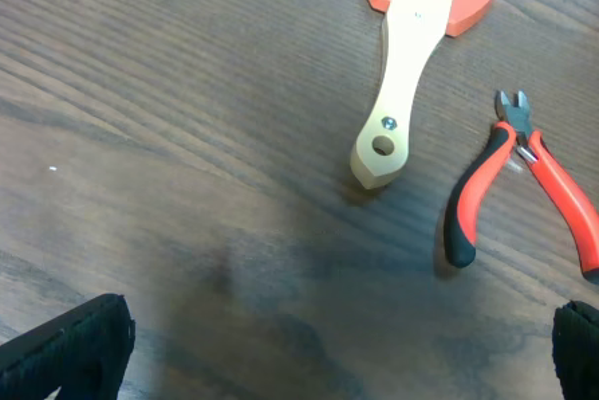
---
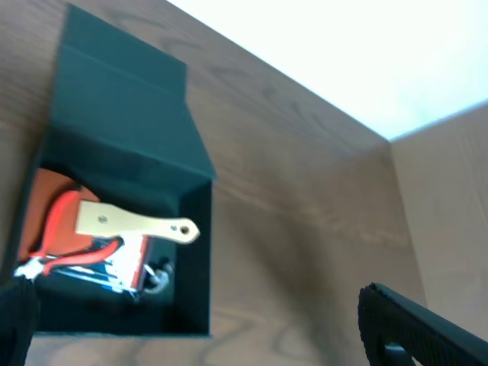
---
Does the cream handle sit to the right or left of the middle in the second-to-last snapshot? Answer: Right
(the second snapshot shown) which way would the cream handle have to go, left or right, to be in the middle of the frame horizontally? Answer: Right
